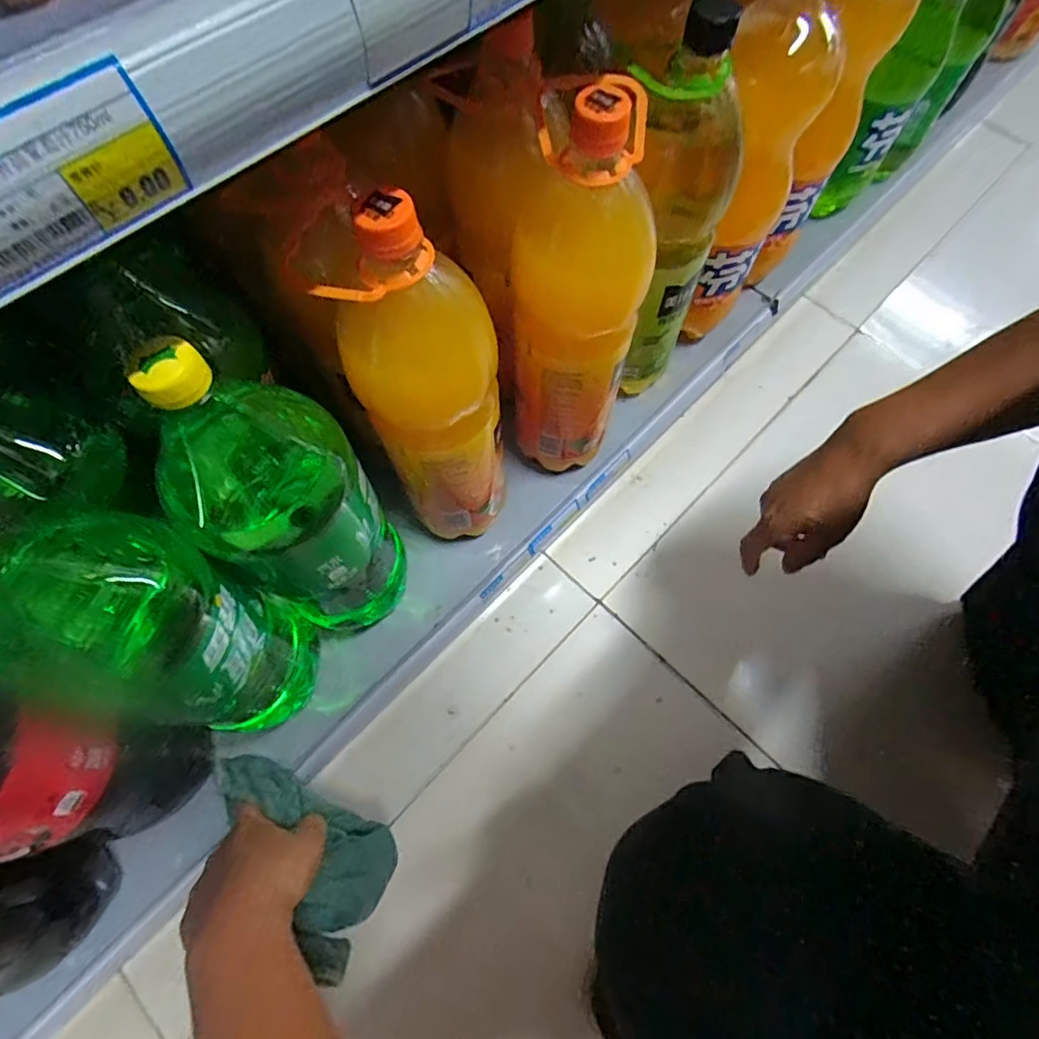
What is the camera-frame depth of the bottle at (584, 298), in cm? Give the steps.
Edge pixels: (584, 85), (582, 466)
Real size parallel to the image plane ≈ 29.8 cm
Size in the image = √((584 − 582)² + (466 − 85)²) = 381 px
Focal length ≈ 550 px
Depth = focal length × real size ÷ size in the image = 550 × 29.8 ÷ 381 = 43.0 cm
